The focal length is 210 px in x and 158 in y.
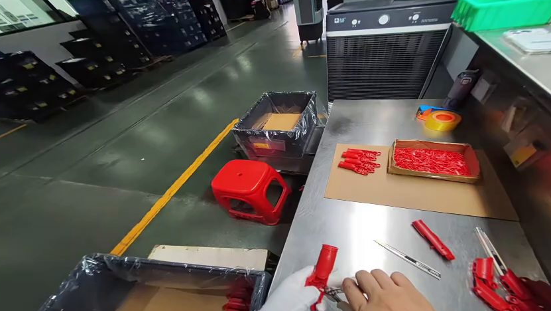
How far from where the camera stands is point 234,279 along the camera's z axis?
536 millimetres

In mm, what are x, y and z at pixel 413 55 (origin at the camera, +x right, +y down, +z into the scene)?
(744, -717, 1085)

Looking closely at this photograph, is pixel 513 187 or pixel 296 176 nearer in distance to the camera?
pixel 513 187

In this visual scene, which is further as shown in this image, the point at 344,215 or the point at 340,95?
the point at 340,95

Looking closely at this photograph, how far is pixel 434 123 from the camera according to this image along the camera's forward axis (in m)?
0.795

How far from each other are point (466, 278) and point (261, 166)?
3.261ft

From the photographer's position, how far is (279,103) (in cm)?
148.2

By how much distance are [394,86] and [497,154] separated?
34.83 inches

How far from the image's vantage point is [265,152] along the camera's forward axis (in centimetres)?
127.0

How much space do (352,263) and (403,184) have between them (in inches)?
13.25

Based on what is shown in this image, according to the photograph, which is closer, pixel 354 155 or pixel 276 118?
pixel 354 155

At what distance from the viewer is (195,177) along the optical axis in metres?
2.002

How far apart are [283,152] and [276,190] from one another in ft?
1.130

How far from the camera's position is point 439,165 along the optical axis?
0.634 m

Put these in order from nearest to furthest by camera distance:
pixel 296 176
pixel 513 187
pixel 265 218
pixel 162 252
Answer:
pixel 513 187
pixel 162 252
pixel 265 218
pixel 296 176

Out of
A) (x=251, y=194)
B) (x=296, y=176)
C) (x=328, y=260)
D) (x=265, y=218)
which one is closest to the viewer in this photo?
(x=328, y=260)

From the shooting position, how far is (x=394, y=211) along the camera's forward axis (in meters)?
0.563

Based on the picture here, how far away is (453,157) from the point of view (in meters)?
0.647

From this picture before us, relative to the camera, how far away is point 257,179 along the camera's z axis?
3.829 ft

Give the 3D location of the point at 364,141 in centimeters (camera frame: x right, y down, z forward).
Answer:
(36.0, -7.7, 81.3)

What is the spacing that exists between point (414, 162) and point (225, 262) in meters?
0.841

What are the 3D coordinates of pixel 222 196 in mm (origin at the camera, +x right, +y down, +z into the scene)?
(-305, 313, 1241)

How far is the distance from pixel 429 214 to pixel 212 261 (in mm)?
793
